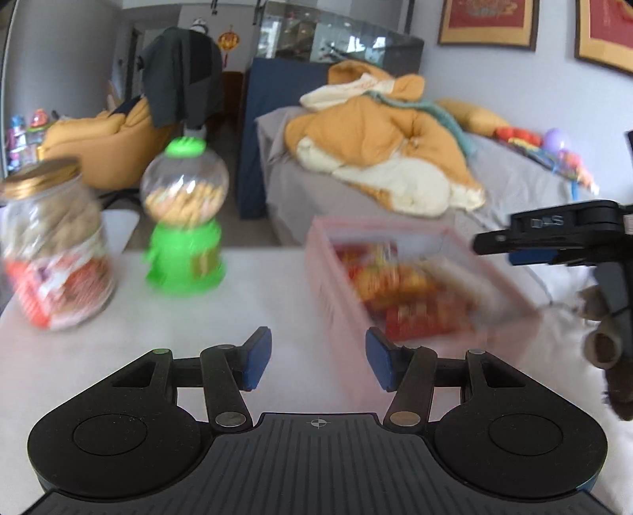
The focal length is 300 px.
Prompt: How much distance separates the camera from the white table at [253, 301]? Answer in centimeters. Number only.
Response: 28.7

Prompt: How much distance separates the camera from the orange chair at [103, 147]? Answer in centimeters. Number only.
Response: 98.7

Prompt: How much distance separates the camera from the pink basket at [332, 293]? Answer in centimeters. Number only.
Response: 25.2

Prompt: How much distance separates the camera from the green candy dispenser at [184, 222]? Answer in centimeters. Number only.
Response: 24.8

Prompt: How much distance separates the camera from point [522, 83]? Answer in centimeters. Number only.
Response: 87.4

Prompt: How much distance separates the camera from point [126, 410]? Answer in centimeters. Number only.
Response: 5.5

